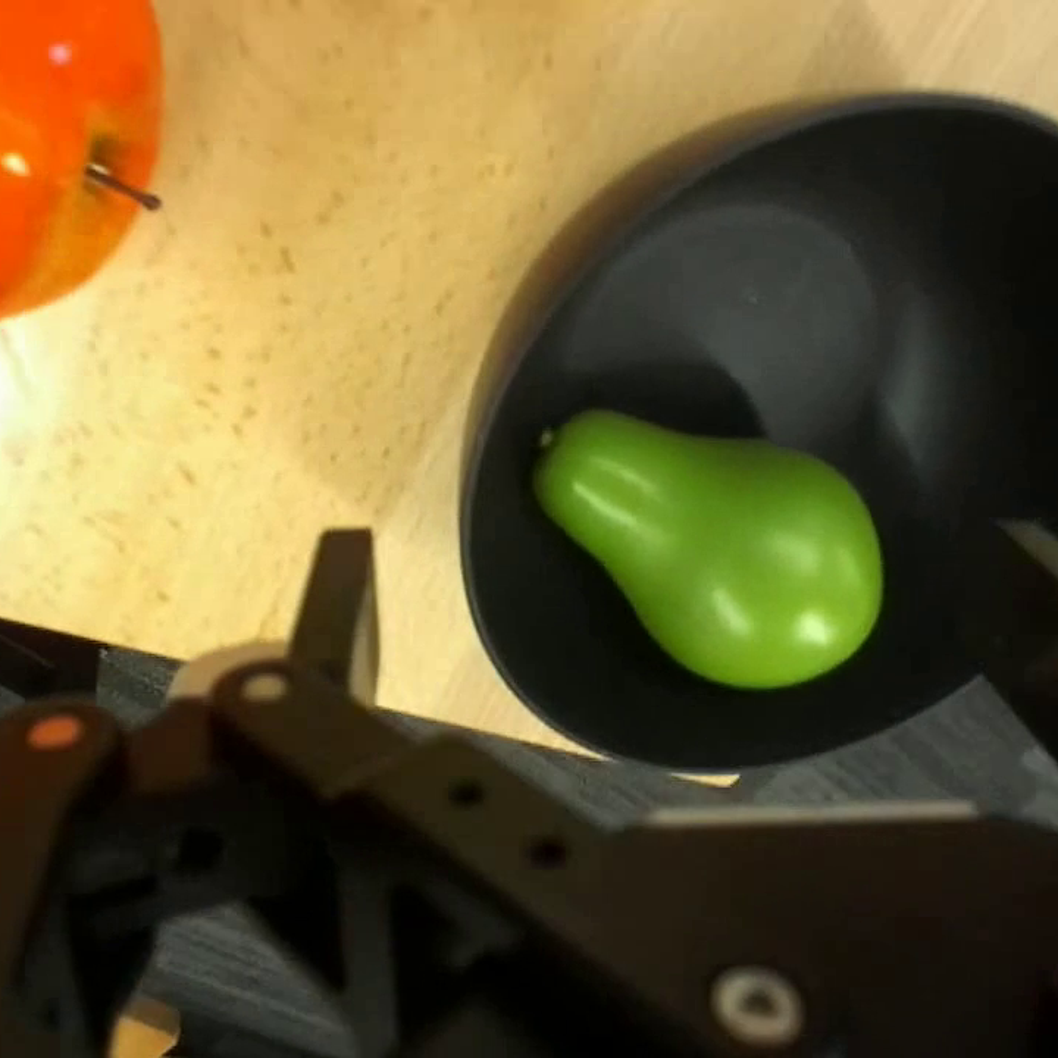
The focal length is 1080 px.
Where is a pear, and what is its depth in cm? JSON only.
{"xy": [732, 566], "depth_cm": 26.1}
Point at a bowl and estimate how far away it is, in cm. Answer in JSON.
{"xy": [974, 250], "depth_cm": 26.8}
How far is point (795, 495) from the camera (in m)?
0.259
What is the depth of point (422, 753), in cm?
9.2
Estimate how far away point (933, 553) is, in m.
0.302
